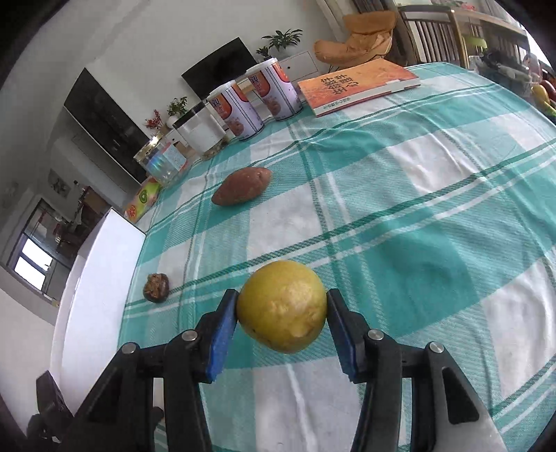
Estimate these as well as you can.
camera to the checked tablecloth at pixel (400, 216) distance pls 0.154 m
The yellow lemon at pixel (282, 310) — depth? 0.093 m
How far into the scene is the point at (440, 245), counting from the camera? 0.125 m
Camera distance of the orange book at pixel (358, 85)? 0.272 m
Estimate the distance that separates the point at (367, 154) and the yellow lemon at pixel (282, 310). 0.194 m
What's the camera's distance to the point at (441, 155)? 0.158 m
